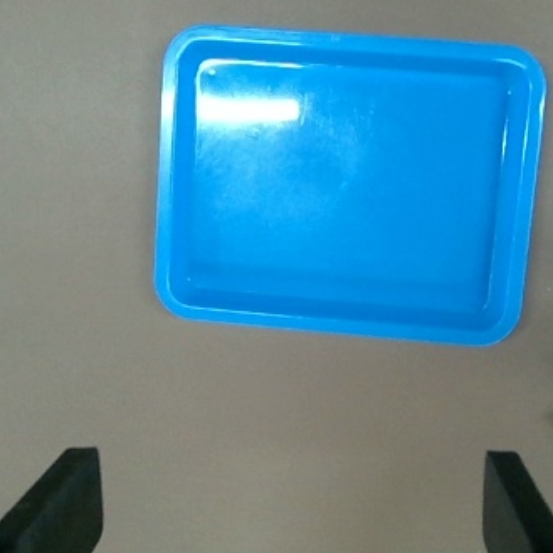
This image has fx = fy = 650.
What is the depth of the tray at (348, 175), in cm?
57.7
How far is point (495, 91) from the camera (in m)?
0.58
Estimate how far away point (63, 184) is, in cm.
61.7
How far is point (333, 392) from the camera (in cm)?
62.9
